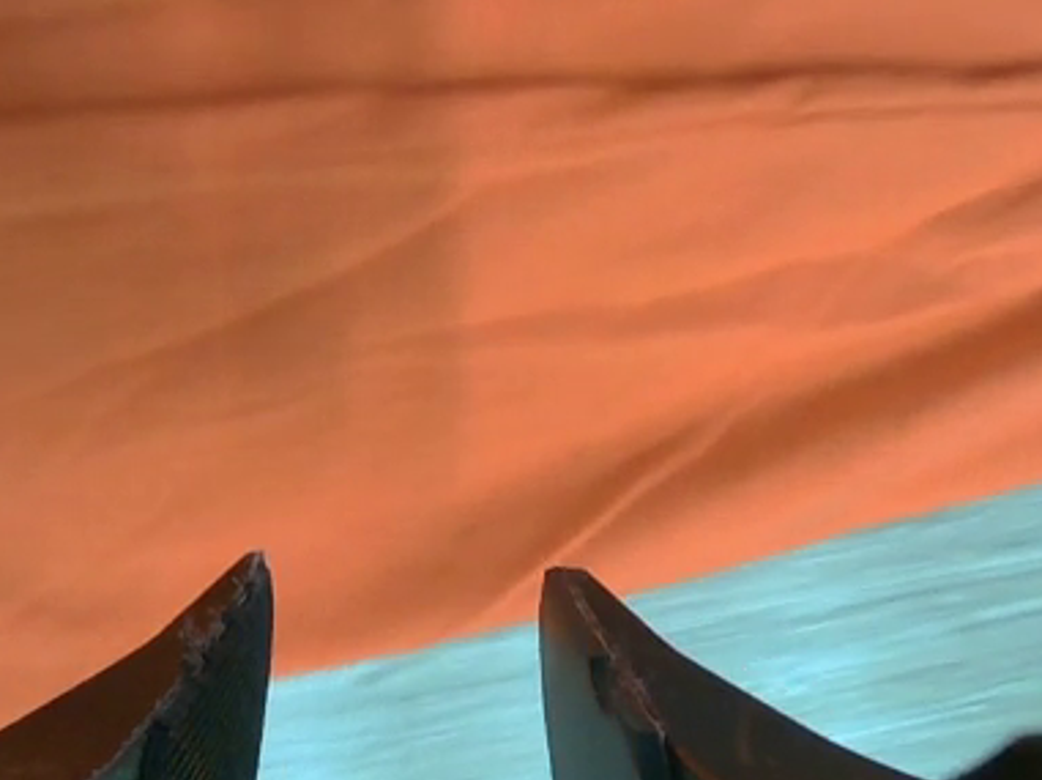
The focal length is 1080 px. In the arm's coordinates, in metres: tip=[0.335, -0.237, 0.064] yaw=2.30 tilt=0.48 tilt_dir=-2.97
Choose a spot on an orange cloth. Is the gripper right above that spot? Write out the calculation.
Orange cloth: pixel (425, 198)
Going straight down, the gripper lands at: (340, 429)
Gap right in the image ≈ 0.015 m
Gap up in the image ≈ 0.041 m
Image right, in the arm's axes = (cos(yaw), sin(yaw)) = (cos(2.30), sin(2.30)) = (-0.666, 0.746)
Image up, in the arm's axes = (-sin(yaw), cos(yaw)) = (-0.746, -0.666)
Move = gap right × image right + gap up × image up = 0.015 × (-0.666, 0.746) + 0.041 × (-0.746, -0.666) = (-0.041, -0.016) m
Goal = tip + move = (0.335, -0.237) + (-0.041, -0.016) = (0.294, -0.253) m
Distance to move = √((-0.041)² + (-0.016)²) = 0.044 m
Lined up (within 0.02 m)? 0.044 ≥ 0.02, so no
